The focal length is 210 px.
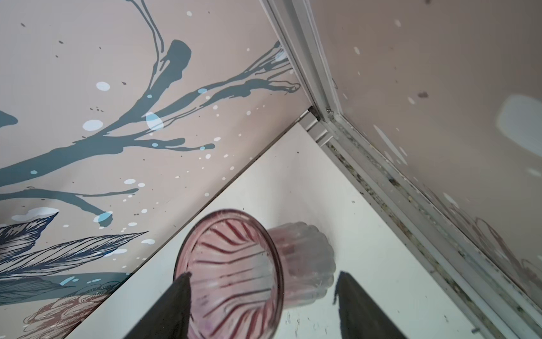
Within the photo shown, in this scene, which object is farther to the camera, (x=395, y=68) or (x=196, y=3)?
(x=196, y=3)

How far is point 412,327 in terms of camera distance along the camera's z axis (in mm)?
274

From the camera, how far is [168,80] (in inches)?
9.78

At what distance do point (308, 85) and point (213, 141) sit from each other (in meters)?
0.18

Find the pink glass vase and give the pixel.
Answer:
(235, 287)

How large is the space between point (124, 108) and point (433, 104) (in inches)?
11.92

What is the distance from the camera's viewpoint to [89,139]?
0.828ft

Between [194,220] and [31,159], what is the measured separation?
0.27 metres

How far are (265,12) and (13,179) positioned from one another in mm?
346

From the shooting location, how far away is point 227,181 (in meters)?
0.46

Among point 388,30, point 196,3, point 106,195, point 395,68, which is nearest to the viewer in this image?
point 388,30

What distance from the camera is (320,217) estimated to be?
0.35 metres

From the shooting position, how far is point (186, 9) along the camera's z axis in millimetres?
205

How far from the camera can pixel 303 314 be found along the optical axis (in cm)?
32.7

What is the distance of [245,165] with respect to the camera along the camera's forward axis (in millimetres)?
454

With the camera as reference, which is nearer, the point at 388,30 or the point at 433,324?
the point at 388,30

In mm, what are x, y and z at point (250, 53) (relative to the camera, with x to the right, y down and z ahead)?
(-27, -143, 275)

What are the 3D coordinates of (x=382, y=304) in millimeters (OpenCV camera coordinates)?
(145, 165, 292)
